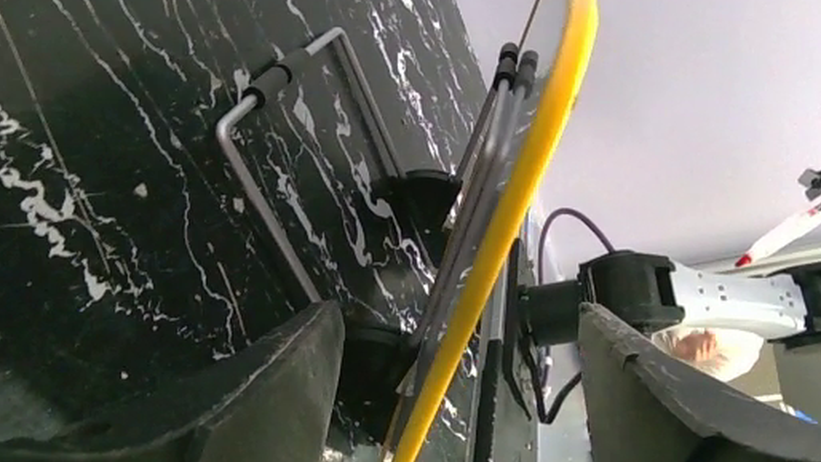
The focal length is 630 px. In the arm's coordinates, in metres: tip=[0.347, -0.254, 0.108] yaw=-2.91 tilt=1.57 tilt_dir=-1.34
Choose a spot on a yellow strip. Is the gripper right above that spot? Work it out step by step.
Yellow strip: pixel (582, 8)
Where the gripper would land: (135, 386)
Offset right in the image ≈ -0.051 m, after correcting for the viewing angle (in raw pixels, the point is right of the landing spot)
Offset up in the image ≈ 0.026 m
Image right, in the arm's axes = (cos(yaw), sin(yaw)) = (cos(-2.91), sin(-2.91)) = (-0.973, -0.230)
Image up, in the arm's axes = (-sin(yaw), cos(yaw)) = (0.230, -0.973)
Move = offset right × image right + offset up × image up = -0.051 × (-0.973, -0.230) + 0.026 × (0.230, -0.973) = (0.056, -0.014) m
New position = tip + move = (0.347, -0.254) + (0.056, -0.014) = (0.403, -0.268) m
Length of the move = √(0.056² + (-0.014)²) = 0.058 m
Lined up (within 0.02 m)? 0.058 ≥ 0.02, so no
